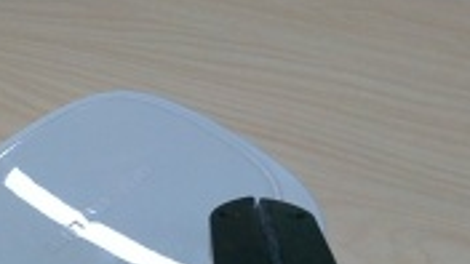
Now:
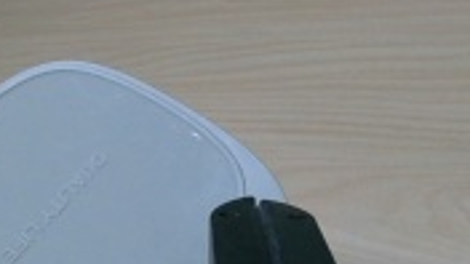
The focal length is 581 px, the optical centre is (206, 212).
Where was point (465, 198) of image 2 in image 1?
[427, 242]
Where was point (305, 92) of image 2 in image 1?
[287, 102]
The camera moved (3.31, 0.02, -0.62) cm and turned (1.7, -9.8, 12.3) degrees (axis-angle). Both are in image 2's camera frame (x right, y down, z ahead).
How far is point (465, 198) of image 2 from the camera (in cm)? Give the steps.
In image 1: (427, 242)
Lens distortion: small
Corrected for the turn = (427, 242) rotated by (-1.7, 9.8, -12.3) degrees = (553, 199)
Shift in x = 553 - 465 = 88 px
Pixels from centre = 553 - 206 = 347 px
Depth = (focal length * move right - pixels from centre * move ahead) / shift = (581 * 3.31 - 347 * (-0.62)) / 88 = (1923.11 - (-215.14)) / 88 = 2138.25 / 88 = 24.3 cm
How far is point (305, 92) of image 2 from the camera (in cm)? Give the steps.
In image 1: (287, 102)
Lens distortion: small
Corrected for the turn = (287, 102) rotated by (-1.7, 9.8, -12.3) degrees = (366, 90)
Shift in x = 366 - 305 = 61 px
Pixels from centre = 366 - 206 = 160 px
Depth = (focal length * move right - pixels from centre * move ahead) / shift = (581 * 3.31 - 160 * (-0.62)) / 61 = (1923.11 - (-99.2)) / 61 = 2022.31 / 61 = 33.2 cm
